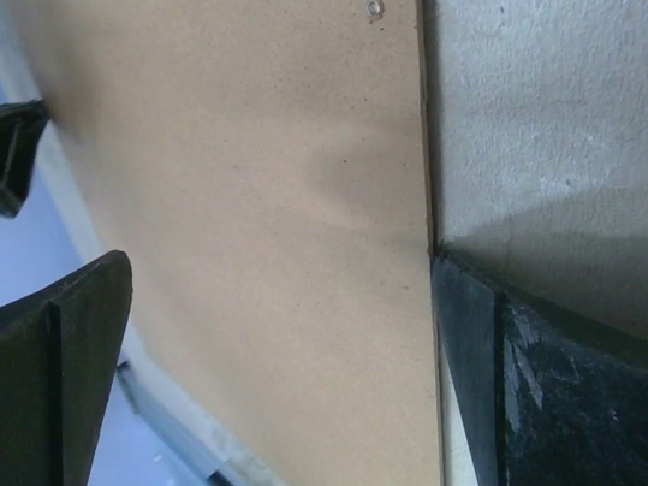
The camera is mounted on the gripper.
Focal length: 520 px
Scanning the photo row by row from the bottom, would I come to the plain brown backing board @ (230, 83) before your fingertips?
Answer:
no
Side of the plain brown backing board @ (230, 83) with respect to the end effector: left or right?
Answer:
left
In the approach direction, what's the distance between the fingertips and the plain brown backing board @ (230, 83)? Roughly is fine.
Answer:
3 in
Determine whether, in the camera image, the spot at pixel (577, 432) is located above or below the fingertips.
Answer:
below
